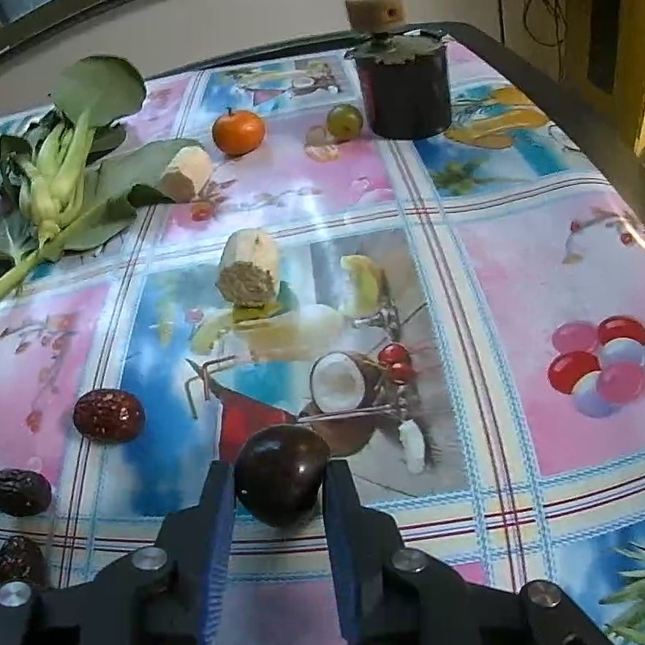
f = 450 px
Someone ordered these by distance from the lens, farthest first: the smooth dark round fruit at (x=278, y=469), then the green fruit at (x=344, y=123). Is that wrong or correct? wrong
Under the convention that brightness falls off with distance from the lens in a depth image, which object shows up more brightly, the smooth dark round fruit at (x=278, y=469) or the green fruit at (x=344, y=123)? the smooth dark round fruit
